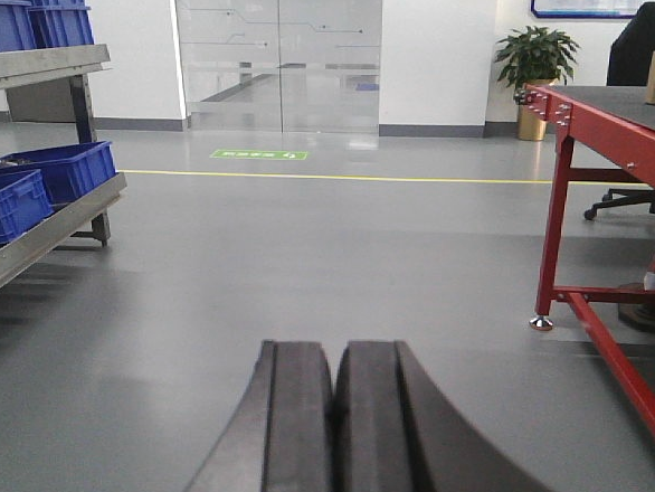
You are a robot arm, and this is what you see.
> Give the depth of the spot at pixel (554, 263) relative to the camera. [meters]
Roughly 1.82 m.
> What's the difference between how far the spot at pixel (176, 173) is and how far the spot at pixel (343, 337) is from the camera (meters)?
The gap is 1.93 m.
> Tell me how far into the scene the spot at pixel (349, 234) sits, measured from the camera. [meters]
I'd estimate 2.72 m.
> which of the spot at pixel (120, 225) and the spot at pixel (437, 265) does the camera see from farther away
My answer is the spot at pixel (120, 225).
